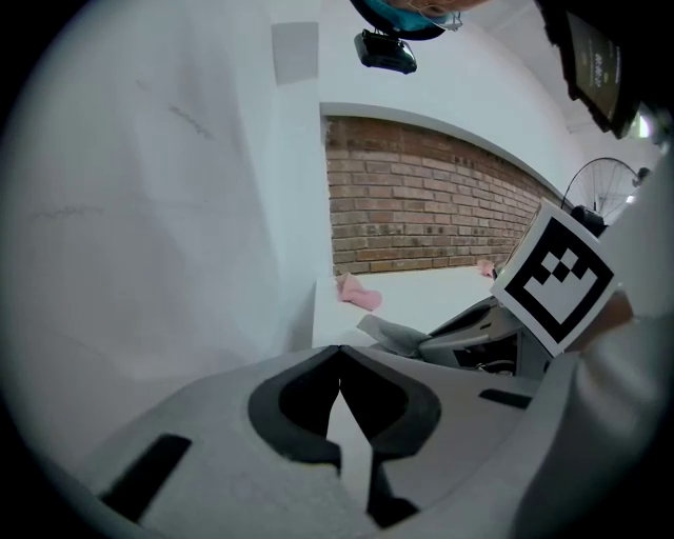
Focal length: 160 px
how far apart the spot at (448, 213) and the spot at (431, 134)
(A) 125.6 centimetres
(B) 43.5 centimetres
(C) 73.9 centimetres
B
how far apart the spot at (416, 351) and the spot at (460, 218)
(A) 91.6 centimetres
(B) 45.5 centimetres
A
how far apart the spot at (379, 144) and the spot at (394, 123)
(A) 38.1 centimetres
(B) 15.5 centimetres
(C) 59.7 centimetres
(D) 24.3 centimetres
B
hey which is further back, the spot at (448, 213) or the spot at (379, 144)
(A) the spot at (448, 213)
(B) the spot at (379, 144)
A
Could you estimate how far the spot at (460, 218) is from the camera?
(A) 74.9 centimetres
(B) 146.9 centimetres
A
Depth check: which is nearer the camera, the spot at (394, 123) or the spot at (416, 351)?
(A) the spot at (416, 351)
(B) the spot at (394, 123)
A
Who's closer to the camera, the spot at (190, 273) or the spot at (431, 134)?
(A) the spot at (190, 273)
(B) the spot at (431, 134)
A
